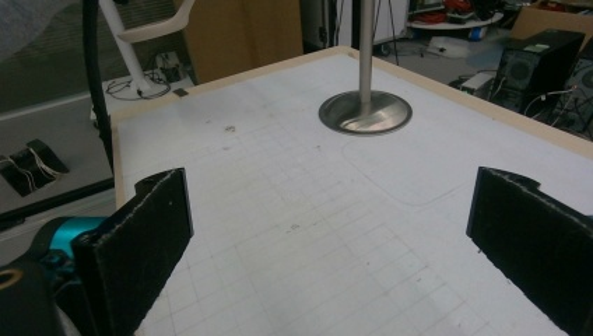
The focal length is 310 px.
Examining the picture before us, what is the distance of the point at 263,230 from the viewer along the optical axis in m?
0.32

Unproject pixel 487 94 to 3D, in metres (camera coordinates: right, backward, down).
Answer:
(1.105, -1.747, -0.422)

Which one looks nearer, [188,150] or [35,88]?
[188,150]

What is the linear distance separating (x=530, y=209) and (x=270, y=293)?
231 mm

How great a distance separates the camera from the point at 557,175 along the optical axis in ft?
1.11

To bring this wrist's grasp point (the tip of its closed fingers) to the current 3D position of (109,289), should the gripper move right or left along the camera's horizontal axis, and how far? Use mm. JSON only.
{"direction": "left", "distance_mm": 44}

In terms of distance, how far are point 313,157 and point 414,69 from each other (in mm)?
2374

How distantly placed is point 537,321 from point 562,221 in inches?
8.99

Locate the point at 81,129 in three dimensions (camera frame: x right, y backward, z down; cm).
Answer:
(-144.5, -203.4, -25.6)

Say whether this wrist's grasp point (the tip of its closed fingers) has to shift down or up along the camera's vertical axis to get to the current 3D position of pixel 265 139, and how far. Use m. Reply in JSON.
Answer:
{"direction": "up", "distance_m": 0.049}

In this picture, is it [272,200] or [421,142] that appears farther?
[421,142]

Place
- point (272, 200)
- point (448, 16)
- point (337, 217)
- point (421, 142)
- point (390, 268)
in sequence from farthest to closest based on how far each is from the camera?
point (448, 16), point (421, 142), point (272, 200), point (337, 217), point (390, 268)

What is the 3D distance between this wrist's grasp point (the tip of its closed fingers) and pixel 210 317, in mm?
199

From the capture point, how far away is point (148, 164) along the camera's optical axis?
0.44 m

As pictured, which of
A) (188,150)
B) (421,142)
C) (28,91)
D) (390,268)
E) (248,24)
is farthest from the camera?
(28,91)

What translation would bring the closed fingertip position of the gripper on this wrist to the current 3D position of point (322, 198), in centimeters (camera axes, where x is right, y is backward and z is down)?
(2.1, -23.6, 2.8)

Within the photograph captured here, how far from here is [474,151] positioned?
385 mm

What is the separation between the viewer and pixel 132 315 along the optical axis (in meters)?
0.06

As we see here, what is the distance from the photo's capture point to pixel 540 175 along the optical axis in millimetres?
341

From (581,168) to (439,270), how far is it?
23.1 cm

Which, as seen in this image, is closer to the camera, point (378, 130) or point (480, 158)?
point (480, 158)

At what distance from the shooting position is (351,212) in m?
0.33

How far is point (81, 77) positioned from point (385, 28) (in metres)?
2.56

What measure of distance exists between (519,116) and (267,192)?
0.38m

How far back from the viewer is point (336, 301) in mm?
251

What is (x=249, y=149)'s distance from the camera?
0.45 m

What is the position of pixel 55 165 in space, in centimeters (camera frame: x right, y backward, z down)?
(-124.4, -155.7, -0.8)
